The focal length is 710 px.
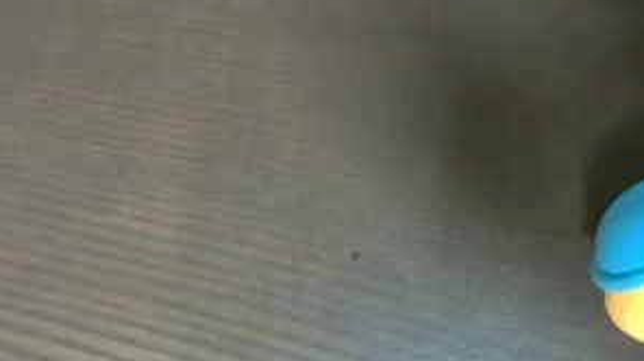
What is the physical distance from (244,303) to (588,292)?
133 millimetres

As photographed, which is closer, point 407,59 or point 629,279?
point 629,279

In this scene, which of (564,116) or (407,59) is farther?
(407,59)

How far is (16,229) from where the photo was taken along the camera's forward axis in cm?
32.5

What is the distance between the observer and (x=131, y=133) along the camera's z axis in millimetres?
316

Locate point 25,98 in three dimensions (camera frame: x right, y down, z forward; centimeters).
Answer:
(-12.6, -3.5, 33.5)

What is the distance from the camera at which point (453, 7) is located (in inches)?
11.11

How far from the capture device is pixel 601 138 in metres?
0.255

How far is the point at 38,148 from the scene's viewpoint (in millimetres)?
329

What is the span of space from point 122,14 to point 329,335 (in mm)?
167

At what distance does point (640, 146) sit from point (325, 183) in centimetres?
12.3

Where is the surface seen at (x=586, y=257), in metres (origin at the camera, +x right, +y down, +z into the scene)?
(0.098, 0.029, 0.249)

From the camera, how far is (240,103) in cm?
30.3

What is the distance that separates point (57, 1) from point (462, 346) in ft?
0.763

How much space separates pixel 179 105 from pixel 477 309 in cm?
15.0

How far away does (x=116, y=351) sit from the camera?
30.1 cm

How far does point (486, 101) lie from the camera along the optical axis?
271mm

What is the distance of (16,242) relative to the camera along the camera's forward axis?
324 mm

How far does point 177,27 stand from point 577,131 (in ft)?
0.571

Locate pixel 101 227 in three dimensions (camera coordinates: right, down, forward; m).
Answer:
(-0.089, 0.020, 0.313)

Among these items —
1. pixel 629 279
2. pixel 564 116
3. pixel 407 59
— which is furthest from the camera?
pixel 407 59

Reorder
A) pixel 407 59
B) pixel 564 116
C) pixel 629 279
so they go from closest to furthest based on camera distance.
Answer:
1. pixel 629 279
2. pixel 564 116
3. pixel 407 59
